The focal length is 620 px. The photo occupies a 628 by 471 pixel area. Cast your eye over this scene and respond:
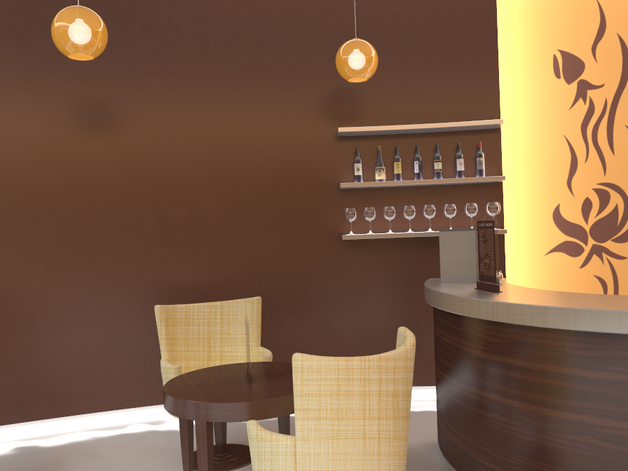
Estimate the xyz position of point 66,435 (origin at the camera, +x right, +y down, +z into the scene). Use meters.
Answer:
(-1.85, 1.50, 4.71)

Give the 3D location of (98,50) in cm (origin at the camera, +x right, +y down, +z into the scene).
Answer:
(-121, -104, 352)

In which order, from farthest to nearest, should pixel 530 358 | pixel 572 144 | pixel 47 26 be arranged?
pixel 572 144
pixel 47 26
pixel 530 358

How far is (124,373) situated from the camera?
4.98 meters

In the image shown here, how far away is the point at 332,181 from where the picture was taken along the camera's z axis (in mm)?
5244

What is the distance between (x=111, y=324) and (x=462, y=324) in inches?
114

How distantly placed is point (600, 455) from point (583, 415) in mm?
177

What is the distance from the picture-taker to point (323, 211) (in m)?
5.25

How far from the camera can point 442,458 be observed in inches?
153

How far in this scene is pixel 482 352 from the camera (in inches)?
125

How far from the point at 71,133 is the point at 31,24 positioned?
86 centimetres

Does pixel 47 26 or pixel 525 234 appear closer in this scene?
pixel 47 26

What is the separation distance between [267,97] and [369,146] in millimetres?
943

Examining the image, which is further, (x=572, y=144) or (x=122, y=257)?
(x=572, y=144)

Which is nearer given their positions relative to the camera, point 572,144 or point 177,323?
point 177,323

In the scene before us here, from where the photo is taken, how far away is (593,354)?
2.68m

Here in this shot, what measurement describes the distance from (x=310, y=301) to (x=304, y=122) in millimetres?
1511

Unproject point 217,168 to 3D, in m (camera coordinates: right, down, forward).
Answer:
(-0.79, -0.55, 5.14)

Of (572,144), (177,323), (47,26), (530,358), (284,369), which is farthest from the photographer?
(572,144)

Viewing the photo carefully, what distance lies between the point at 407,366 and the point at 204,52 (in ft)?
11.5

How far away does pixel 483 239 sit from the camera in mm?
3478

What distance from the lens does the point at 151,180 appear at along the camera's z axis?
5025 millimetres

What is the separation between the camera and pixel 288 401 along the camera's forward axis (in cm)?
303
